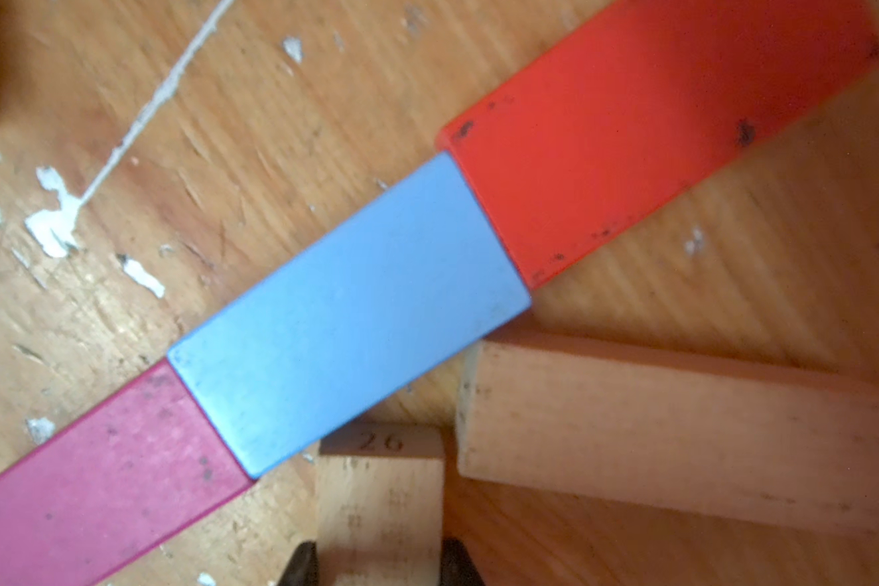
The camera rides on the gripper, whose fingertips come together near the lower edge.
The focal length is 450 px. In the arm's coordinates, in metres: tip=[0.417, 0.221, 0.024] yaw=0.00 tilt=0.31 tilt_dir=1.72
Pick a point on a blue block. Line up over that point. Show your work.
Blue block: pixel (348, 310)
Spot straight below the gripper: (382, 567)
Gap right in the image ≈ -0.006 m
Gap up in the image ≈ 0.053 m
Image right, in the arm's axes = (cos(yaw), sin(yaw)) = (cos(0.00), sin(0.00)) = (1.000, 0.000)
Image up, in the arm's axes = (-sin(yaw), cos(yaw)) = (0.000, 1.000)
Move = gap right * image right + gap up * image up = -0.006 * (1.000, 0.000) + 0.053 * (0.000, 1.000) = (-0.006, 0.053) m
Target = tip + move = (0.417, 0.221) + (-0.006, 0.053) = (0.411, 0.274) m
Length of the move = sqrt((-0.006)^2 + 0.053^2) = 0.053 m
Lined up to begin with (within 0.02 m)? 0.053 >= 0.02, so no
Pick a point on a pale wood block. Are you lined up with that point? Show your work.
Pale wood block: pixel (381, 496)
Spot straight below the gripper: (382, 567)
Gap right in the image ≈ 0.000 m
Gap up in the image ≈ 0.020 m
Image right, in the arm's axes = (cos(yaw), sin(yaw)) = (cos(0.00), sin(0.00)) = (1.000, 0.000)
Image up, in the arm's axes = (-sin(yaw), cos(yaw)) = (0.000, 1.000)
Move = gap right * image right + gap up * image up = 0.000 * (1.000, 0.000) + 0.020 * (0.000, 1.000) = (0.000, 0.020) m
Target = tip + move = (0.417, 0.221) + (0.000, 0.020) = (0.417, 0.241) m
Length of the move = sqrt(0.000^2 + 0.020^2) = 0.02000 m
Lined up (within 0.02 m)? 0.02000 >= 0.02, so no
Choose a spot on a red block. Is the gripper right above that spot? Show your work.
Red block: pixel (653, 98)
Spot straight below the gripper: (382, 567)
Gap right in the image ≈ 0.042 m
Gap up in the image ≈ 0.085 m
Image right, in the arm's axes = (cos(yaw), sin(yaw)) = (cos(0.00), sin(0.00)) = (1.000, 0.000)
Image up, in the arm's axes = (-sin(yaw), cos(yaw)) = (0.000, 1.000)
Move = gap right * image right + gap up * image up = 0.042 * (1.000, 0.000) + 0.085 * (0.000, 1.000) = (0.042, 0.085) m
Target = tip + move = (0.417, 0.221) + (0.042, 0.085) = (0.459, 0.306) m
Length of the move = sqrt(0.042^2 + 0.085^2) = 0.095 m
Lined up (within 0.02 m)? 0.095 >= 0.02, so no
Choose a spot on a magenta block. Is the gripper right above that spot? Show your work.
Magenta block: pixel (93, 483)
Spot straight below the gripper: (382, 567)
Gap right in the image ≈ -0.057 m
Gap up in the image ≈ 0.020 m
Image right, in the arm's axes = (cos(yaw), sin(yaw)) = (cos(0.00), sin(0.00)) = (1.000, 0.000)
Image up, in the arm's axes = (-sin(yaw), cos(yaw)) = (0.000, 1.000)
Move = gap right * image right + gap up * image up = -0.057 * (1.000, 0.000) + 0.020 * (0.000, 1.000) = (-0.057, 0.020) m
Target = tip + move = (0.417, 0.221) + (-0.057, 0.020) = (0.360, 0.241) m
Length of the move = sqrt((-0.057)^2 + 0.020^2) = 0.060 m
Lined up (within 0.02 m)? 0.060 >= 0.02, so no
